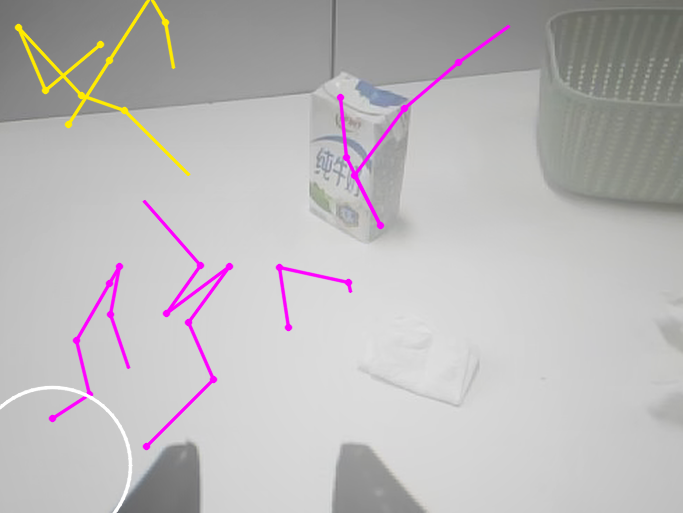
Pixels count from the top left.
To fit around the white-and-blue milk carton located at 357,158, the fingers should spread 6.7 cm.
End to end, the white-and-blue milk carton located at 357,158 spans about 10.9 cm.
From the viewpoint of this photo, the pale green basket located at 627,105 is 45.4 cm away.
